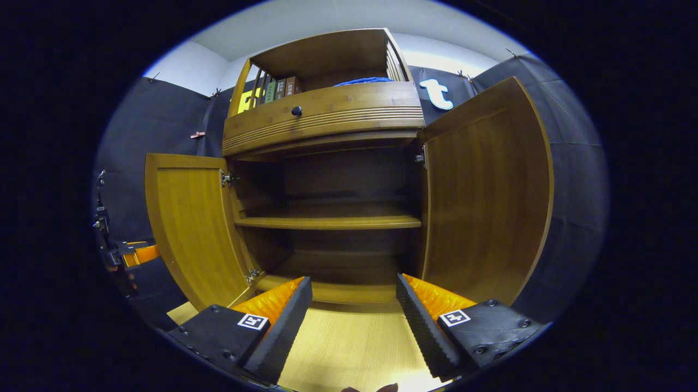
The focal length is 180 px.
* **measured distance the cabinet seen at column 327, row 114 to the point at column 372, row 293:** 23.4 centimeters
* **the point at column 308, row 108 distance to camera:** 14.0 centimeters
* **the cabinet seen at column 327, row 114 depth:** 13.8 centimeters
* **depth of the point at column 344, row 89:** 13.4 centimeters
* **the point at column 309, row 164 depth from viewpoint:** 29.3 centimeters
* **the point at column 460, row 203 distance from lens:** 8.6 centimeters
